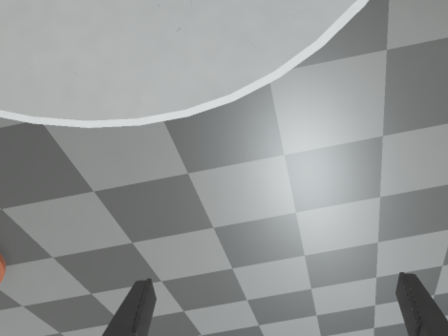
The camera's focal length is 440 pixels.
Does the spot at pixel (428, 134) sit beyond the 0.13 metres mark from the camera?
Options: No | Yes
Yes
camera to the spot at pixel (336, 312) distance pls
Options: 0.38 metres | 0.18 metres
0.38 metres
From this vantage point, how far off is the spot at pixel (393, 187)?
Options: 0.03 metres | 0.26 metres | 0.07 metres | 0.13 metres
0.26 metres
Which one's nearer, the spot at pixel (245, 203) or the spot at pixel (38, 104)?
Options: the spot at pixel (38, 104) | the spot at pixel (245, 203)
the spot at pixel (38, 104)
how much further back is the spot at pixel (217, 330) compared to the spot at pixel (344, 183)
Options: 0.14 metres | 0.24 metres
0.14 metres
